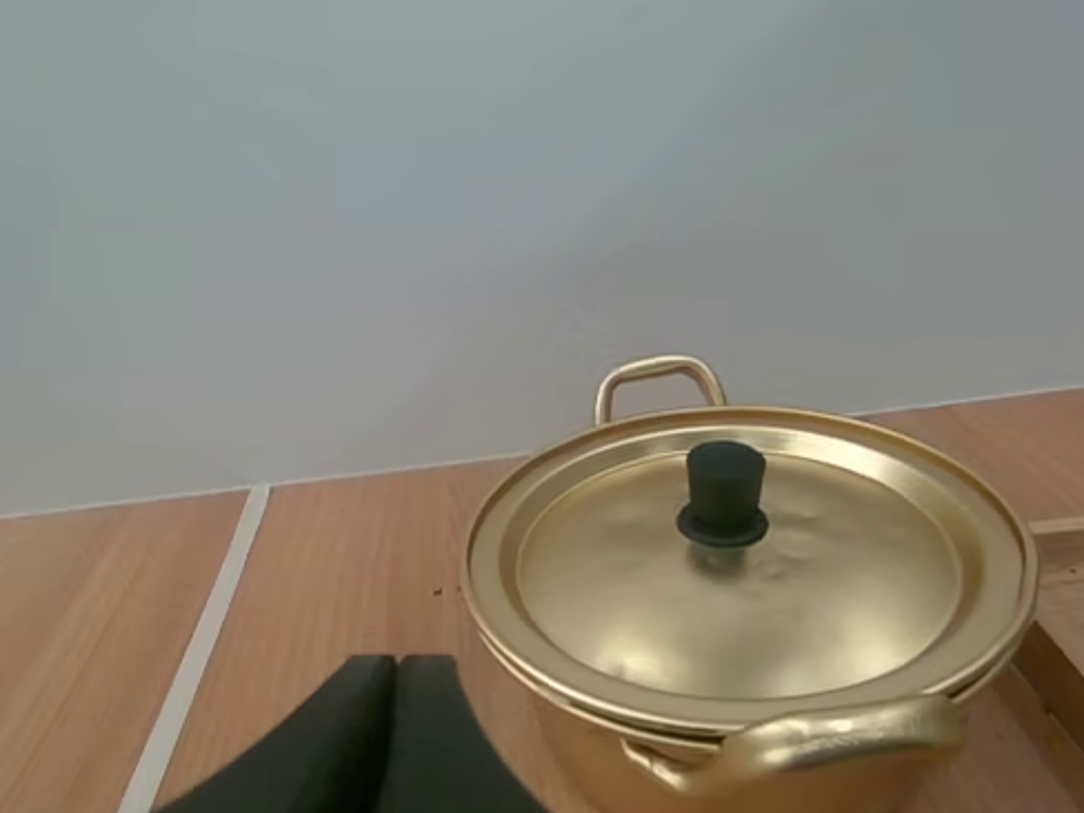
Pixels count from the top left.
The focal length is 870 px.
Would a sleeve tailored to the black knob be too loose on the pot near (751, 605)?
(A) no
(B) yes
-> (A)
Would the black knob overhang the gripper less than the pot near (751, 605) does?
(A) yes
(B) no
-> (A)
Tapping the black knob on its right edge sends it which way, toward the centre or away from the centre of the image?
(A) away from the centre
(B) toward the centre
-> (B)
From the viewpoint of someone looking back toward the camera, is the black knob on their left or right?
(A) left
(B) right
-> (A)
